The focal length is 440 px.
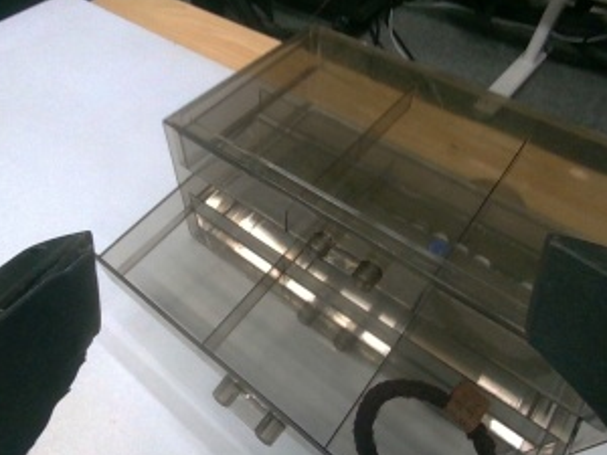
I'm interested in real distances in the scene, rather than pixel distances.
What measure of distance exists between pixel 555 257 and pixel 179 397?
0.701 ft

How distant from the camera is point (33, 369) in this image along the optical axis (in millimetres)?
63

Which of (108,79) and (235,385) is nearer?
(235,385)

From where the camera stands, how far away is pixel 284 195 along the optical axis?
20.5 cm

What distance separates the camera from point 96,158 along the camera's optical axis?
351 millimetres

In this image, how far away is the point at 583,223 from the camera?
0.836ft

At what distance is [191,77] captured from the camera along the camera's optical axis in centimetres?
42.2

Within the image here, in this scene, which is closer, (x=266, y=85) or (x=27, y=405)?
(x=27, y=405)

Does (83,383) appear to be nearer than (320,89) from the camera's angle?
Yes

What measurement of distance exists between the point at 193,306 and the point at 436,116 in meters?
0.190

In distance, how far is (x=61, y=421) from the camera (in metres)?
0.230

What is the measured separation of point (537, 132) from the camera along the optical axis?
0.246 m

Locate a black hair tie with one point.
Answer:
[403,385]

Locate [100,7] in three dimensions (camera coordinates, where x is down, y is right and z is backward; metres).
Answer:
(-0.266, -0.245, -0.506)

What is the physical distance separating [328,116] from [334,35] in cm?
5.3

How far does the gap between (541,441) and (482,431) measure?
0.024 m

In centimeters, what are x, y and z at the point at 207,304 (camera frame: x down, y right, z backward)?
(4.9, -6.2, -27.7)

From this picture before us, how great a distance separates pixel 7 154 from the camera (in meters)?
0.351
